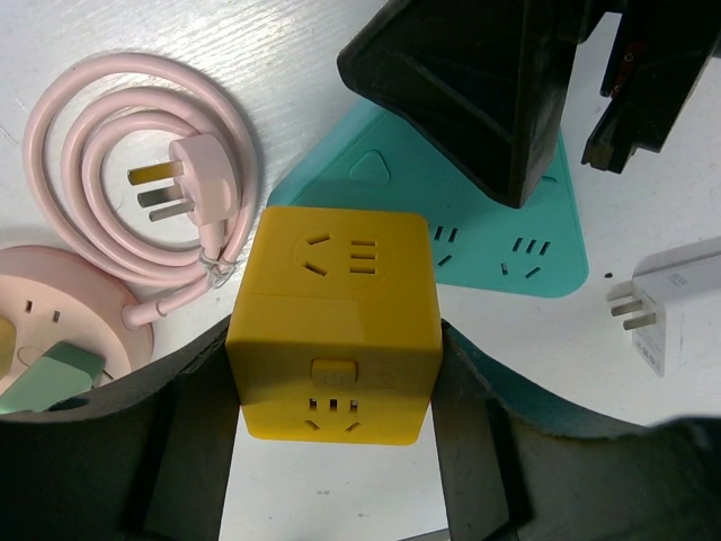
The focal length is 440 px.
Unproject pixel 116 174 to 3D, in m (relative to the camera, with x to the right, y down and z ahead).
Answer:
(-0.115, -0.047, 0.207)

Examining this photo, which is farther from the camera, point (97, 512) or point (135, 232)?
point (135, 232)

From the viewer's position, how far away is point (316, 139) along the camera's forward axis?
201 mm

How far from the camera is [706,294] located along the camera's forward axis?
212 mm

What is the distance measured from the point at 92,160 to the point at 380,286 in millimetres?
154

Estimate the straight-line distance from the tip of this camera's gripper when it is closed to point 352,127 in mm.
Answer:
71

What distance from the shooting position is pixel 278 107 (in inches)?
7.63

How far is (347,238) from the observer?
14.4 centimetres

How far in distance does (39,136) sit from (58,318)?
0.278 feet

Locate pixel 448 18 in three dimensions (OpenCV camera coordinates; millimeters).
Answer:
(21, -60, 104)

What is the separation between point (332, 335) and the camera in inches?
4.61

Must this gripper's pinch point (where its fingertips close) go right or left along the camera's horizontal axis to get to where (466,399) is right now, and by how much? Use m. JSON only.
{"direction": "right", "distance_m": 0.029}

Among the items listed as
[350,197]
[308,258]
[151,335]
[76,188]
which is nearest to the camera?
[308,258]

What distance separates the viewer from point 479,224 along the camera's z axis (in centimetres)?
18.3

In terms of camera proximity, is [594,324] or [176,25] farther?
[594,324]

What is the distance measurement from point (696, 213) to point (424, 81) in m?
0.184

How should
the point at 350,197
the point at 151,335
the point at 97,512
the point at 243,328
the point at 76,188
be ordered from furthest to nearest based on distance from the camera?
the point at 151,335, the point at 76,188, the point at 350,197, the point at 243,328, the point at 97,512

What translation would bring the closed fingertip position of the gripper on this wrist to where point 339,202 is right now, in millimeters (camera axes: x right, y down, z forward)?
(-2, -46, 25)

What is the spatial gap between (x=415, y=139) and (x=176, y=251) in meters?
0.138

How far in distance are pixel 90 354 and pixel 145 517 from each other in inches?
6.99

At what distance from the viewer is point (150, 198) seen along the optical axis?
0.600 ft

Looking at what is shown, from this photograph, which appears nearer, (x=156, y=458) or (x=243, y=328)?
(x=156, y=458)

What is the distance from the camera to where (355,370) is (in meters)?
0.120

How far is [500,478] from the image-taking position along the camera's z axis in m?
0.071

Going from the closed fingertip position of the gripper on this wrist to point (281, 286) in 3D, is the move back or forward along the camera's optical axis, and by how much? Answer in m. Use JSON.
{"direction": "back", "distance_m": 0.021}

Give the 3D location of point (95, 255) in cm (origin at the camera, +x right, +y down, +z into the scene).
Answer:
(-13.3, -0.9, 22.1)

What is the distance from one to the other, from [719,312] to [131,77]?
294 millimetres
